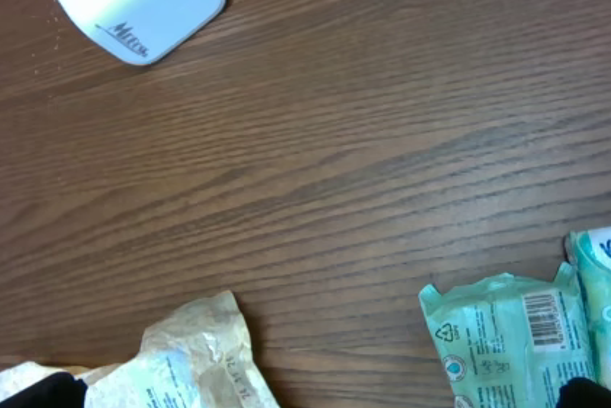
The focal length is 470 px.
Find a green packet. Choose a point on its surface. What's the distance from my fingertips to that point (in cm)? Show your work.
Where the fingertips would meet: pixel (331, 400), depth: about 9.5 cm
Green packet: pixel (505, 323), depth: about 23.2 cm
Forward = object depth - fingertip depth = 23.2 - 9.5 = 13.7 cm
Right of the fingertips: about 8.6 cm
Down from the fingertips: about 1.3 cm
Straight-line distance = sqrt(forward^2 + right^2 + down^2) = sqrt(13.7^2 + 8.6^2 + 1.3^2) = 16.2 cm
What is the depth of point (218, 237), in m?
0.313
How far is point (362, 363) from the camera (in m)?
0.276
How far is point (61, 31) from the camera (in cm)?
37.5
